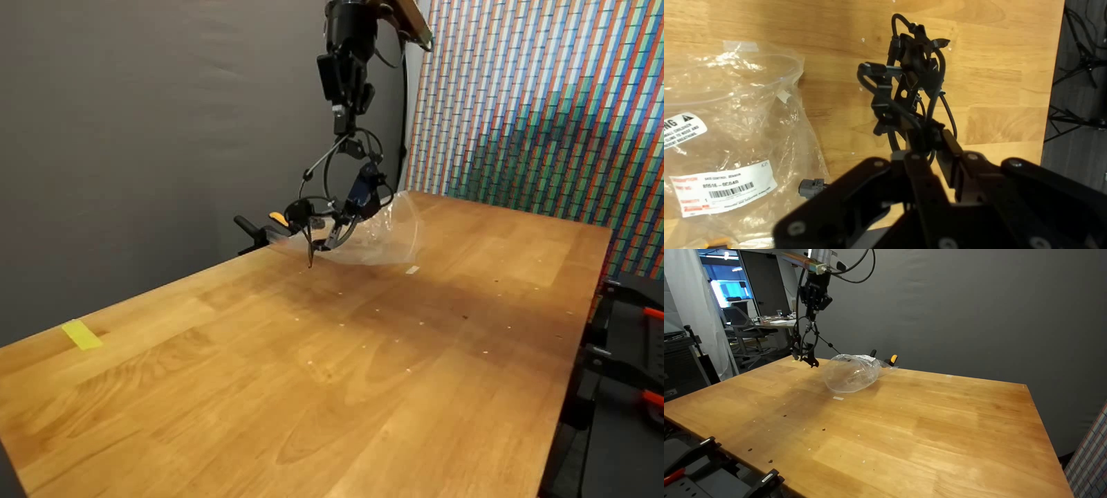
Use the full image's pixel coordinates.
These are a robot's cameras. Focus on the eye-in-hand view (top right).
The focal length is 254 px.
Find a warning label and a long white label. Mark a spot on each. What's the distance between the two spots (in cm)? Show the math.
Warning label: pixel (682, 130), depth: about 24.0 cm
Long white label: pixel (725, 189), depth: about 27.8 cm
Offset in the image plane: about 6.7 cm
Depth offset = 27.8 - 24.0 = 3.8 cm
Total distance = sqrt(offset in the image plane^2 + depth offset^2) = sqrt(6.7^2 + 3.8^2) = 7.7 cm
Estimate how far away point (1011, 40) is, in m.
0.509
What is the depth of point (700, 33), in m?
0.324
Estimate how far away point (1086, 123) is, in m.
1.437
